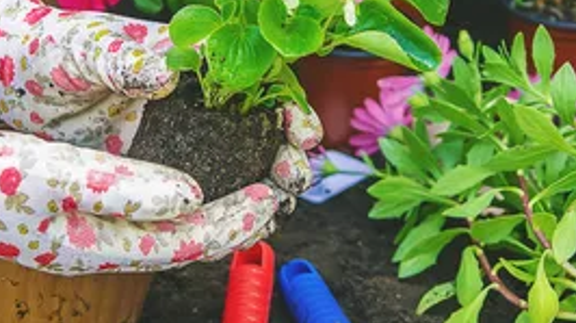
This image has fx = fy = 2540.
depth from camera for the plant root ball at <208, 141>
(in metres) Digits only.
1.30
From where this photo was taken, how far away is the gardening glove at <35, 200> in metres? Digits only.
1.25
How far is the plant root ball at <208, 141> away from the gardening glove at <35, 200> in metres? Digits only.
0.10
